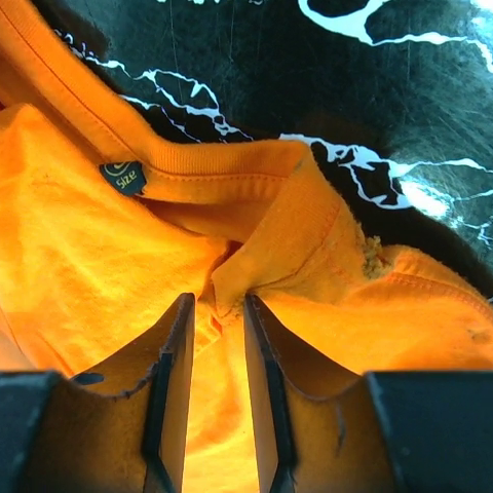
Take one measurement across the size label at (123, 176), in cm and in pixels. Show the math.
Physical size ≈ 1.1 cm
Opposite edges: (122, 162), (125, 194)
Size in pixels = √((125 - 122)² + (194 - 162)²) = 32 px
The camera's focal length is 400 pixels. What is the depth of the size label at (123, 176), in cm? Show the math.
Distance = focal length × physical size / size in pixels = 400 × 1.1 / 32 = 13.8 cm
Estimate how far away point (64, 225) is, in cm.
17.6
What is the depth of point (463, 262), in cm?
14.0
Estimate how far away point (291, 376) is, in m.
0.075
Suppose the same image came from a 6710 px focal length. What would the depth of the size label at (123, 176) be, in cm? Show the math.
Distance = focal length × physical size / size in pixels = 6710 × 1.1 / 32 = 230.7 cm
